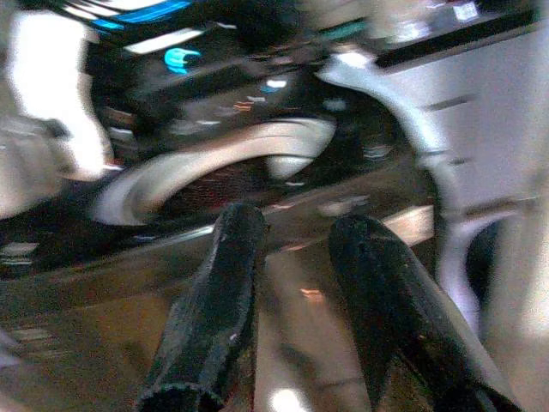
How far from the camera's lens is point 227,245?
2.92 inches

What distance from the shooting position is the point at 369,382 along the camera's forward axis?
68mm

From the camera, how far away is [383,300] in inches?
2.54

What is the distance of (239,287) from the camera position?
0.063m

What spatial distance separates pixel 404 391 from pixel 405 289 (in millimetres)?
17

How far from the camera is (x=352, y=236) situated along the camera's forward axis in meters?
0.084

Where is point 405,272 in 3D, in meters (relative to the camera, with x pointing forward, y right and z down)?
(0.067, 0.026, 0.014)

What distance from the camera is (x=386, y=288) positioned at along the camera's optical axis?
0.215ft

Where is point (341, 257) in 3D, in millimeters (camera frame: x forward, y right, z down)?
(86, 17, 14)

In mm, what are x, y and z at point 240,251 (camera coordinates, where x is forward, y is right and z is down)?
(73, -7, 11)

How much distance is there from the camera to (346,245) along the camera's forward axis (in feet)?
0.276

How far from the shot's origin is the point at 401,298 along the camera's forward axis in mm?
63

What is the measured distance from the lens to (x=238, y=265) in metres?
0.068
